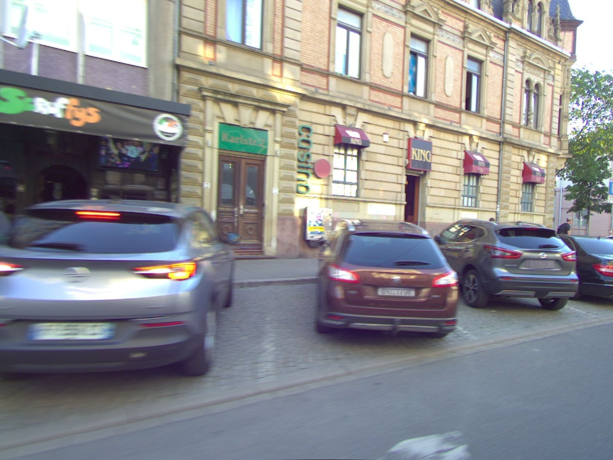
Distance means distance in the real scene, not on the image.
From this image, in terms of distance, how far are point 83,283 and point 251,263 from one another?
286 inches

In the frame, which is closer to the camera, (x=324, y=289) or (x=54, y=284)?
(x=54, y=284)

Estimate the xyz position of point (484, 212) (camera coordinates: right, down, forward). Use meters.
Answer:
(8.21, -0.79, 16.94)

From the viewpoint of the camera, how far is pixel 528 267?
6297 millimetres

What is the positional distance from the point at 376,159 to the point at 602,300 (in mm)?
8163

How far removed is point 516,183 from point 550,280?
13.6 metres

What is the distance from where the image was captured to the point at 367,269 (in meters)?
4.28

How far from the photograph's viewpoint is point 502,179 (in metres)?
17.1

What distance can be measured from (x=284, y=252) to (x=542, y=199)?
1504 centimetres

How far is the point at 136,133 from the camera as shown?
7.76 metres

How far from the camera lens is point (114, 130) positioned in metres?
7.57

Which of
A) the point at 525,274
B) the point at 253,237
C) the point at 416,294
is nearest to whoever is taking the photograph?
the point at 416,294

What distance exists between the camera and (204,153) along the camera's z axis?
417 inches

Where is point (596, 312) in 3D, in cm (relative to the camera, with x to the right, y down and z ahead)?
(546, 149, 678)

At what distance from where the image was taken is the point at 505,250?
641 cm

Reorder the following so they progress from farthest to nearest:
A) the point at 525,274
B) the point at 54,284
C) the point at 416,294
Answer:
the point at 525,274, the point at 416,294, the point at 54,284

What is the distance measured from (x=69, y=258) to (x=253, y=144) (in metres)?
8.88

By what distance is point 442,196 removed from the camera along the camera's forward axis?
51.1 ft

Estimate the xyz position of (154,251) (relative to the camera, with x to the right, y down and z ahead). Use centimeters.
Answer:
(-121, 17, 309)

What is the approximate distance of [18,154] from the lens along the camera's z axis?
8.75 m

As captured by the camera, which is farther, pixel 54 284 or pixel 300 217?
pixel 300 217

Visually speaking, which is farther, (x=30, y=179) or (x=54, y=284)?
(x=30, y=179)

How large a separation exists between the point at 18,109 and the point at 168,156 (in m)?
3.30
